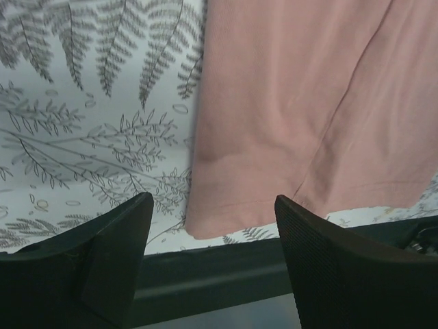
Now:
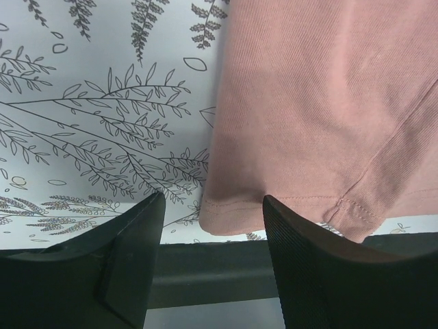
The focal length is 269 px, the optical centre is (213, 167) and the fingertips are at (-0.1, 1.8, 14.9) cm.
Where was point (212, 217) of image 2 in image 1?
[196, 222]
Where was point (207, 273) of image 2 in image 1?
[192, 281]
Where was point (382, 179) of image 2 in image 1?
[317, 180]
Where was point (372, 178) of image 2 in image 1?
[310, 180]
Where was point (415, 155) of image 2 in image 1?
[333, 161]
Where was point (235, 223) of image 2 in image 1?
[214, 227]
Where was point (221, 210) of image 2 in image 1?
[202, 215]
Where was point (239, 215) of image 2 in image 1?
[217, 219]
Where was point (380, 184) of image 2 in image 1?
[316, 185]
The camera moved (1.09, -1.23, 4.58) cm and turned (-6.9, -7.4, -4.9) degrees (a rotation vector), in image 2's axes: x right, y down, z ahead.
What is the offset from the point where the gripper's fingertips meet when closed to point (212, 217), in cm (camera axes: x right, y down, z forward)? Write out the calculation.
Match in image 1: (196, 222)
Lens distortion: small
Without the rotation = (196, 222) rotated by (6.9, 7.4, 4.9) degrees = (228, 189)
Disparity in y = 189 − 217 = -28 px
Pixels from centre = 189 − 167 = 22 px
Depth = (focal length × move down − pixels from centre × move ahead) / disparity = (269 × (-1.23) − 22 × 4.58) / (-28) = (-330.87 − 100.76) / (-28) = -431.63 / (-28) = 15.4 cm
Right of the camera = (x − centre x) × depth / focal length = (212 − 213) × 15.4 / 269 = -0.1 cm
Down from the camera = (y − centre y) × depth / focal length = (217 − 167) × 15.4 / 269 = 2.9 cm
Offset = (right, down, depth) − fingertips = (-0.1, 2.9, 15.4) − (-0.1, 1.8, 14.9) = (0.0, 1.1, 0.5) cm
Between the fingers? maybe
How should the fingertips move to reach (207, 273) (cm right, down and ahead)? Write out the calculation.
Match in image 1: (192, 281)
Lens distortion: small
Without the rotation = (192, 281) rotated by (6.9, 7.4, 4.9) degrees = (219, 244)
Disparity in y = 244 − 273 = -29 px
Pixels from centre = 244 − 167 = 77 px
Depth = (focal length × move down − pixels from centre × move ahead) / disparity = (269 × (-1.23) − 77 × 4.58) / (-29) = (-330.87 − 352.66) / (-29) = -683.53 / (-29) = 23.6 cm
Right of the camera = (x − centre x) × depth / focal length = (207 − 213) × 23.6 / 269 = -0.5 cm
Down from the camera = (y − centre y) × depth / focal length = (273 − 167) × 23.6 / 269 = 9.3 cm
Offset = (right, down, depth) − fingertips = (-0.5, 9.3, 23.6) − (-0.1, 1.8, 14.9) = (-0.4, 7.5, 8.7) cm
Between the fingers? no
